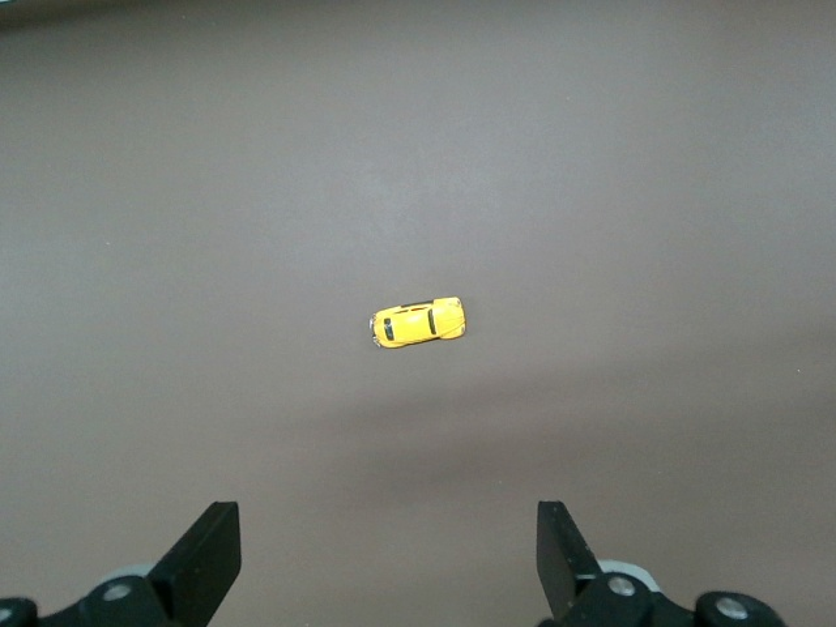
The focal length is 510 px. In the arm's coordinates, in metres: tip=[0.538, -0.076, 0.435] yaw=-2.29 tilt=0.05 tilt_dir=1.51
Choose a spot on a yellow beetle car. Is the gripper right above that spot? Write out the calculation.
Yellow beetle car: at (413, 323)
Spot straight below the gripper: (426, 331)
Gap right in the image ≈ -0.015 m
Gap up in the image ≈ 0.009 m
Image right, in the arm's axes = (cos(yaw), sin(yaw)) = (cos(-2.29), sin(-2.29)) = (-0.659, -0.752)
Image up, in the arm's axes = (-sin(yaw), cos(yaw)) = (0.752, -0.659)
Move = gap right * image right + gap up * image up = -0.015 * (-0.659, -0.752) + 0.009 * (0.752, -0.659) = (0.017, 0.005) m
Goal = tip + move = (0.538, -0.076) + (0.017, 0.005) = (0.555, -0.071) m
Distance to move = sqrt(0.017^2 + 0.005^2) = 0.018 m
Lined up (within 0.02 m)? 0.018 < 0.02, so yes
